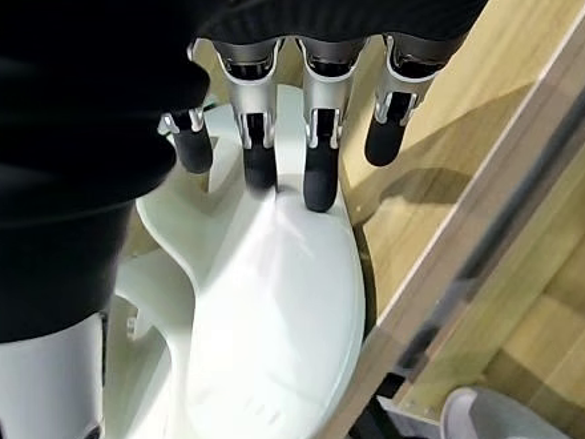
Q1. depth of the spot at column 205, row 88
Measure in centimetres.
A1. 6.6 cm.

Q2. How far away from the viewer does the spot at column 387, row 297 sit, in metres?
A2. 0.150 m.

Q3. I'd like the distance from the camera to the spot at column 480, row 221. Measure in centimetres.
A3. 14.0 cm.

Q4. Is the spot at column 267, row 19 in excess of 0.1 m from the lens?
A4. No.

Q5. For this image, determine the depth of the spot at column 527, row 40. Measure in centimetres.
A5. 14.0 cm.

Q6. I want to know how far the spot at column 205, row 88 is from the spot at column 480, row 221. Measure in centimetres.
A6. 10.8 cm.

